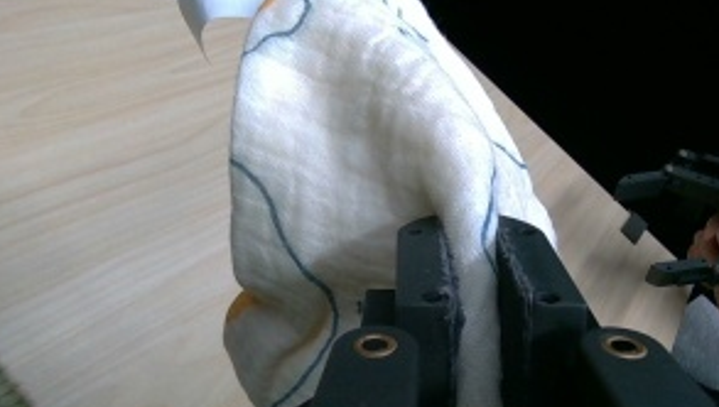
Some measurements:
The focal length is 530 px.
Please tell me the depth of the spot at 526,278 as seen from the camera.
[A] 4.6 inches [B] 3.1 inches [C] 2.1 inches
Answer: [B]
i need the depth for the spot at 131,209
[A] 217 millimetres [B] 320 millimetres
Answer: [B]
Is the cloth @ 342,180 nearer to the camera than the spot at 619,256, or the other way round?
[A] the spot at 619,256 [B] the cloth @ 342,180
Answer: [B]
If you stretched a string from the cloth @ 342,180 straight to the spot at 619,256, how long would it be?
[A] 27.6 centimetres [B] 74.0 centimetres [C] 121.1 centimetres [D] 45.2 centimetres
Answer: [D]
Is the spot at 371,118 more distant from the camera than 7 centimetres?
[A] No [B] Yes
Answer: [B]
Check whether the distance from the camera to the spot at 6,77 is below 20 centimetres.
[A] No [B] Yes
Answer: [A]
